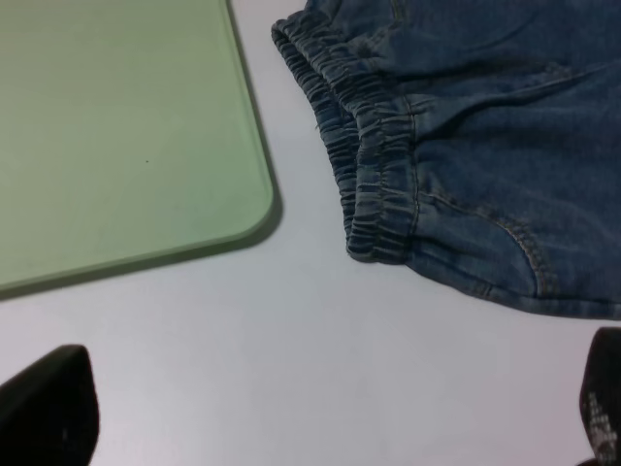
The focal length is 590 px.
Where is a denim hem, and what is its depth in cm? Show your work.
Pixel: (365, 121)
Endpoints: (325, 145), (412, 114)
Apparent size = √((412 - 325)² + (145 - 114)²) = 92 px
Real size ≈ 6.6 cm
Depth = focal length · real size / apparent size = 590 · 6.6 / 92 = 42.3 cm
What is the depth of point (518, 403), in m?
0.35
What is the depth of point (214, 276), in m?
0.39
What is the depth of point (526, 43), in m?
0.48
